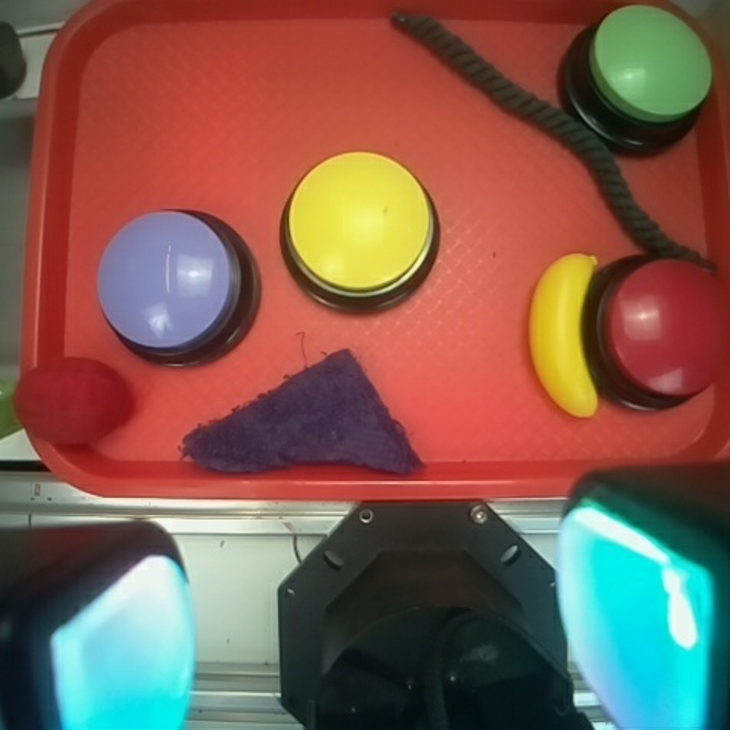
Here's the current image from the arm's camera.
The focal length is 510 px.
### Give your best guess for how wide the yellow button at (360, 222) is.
7.1 centimetres

